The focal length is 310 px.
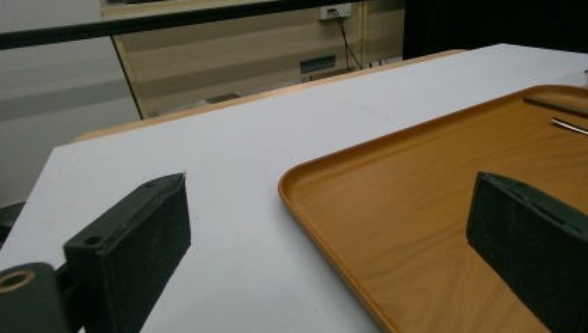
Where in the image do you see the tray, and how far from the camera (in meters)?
(389,210), 0.213 meters

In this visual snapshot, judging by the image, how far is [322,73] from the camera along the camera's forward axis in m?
1.60

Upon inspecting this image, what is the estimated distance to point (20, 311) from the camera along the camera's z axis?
47mm

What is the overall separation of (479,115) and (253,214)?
26.7 centimetres

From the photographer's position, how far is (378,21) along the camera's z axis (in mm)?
1580

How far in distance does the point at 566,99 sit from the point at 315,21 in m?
1.29

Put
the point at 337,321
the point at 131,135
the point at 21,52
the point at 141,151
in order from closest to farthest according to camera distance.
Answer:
the point at 337,321 → the point at 141,151 → the point at 131,135 → the point at 21,52

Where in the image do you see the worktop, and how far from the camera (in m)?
(229,152), 0.315 m

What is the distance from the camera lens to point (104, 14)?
1092mm

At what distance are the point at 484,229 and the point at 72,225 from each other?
0.887 feet

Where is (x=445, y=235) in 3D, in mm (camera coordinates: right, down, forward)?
(94, 43, 187)

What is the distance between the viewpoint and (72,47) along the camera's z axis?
1.09m

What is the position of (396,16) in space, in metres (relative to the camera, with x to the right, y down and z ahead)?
(0.544, -0.798, 1.608)

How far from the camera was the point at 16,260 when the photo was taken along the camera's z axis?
8.12 inches

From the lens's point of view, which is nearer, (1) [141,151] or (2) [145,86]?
(1) [141,151]

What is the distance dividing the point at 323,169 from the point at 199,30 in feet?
4.03

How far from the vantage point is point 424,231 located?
192 millimetres

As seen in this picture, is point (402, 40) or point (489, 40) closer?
point (489, 40)

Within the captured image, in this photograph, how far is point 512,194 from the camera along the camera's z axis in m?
0.08
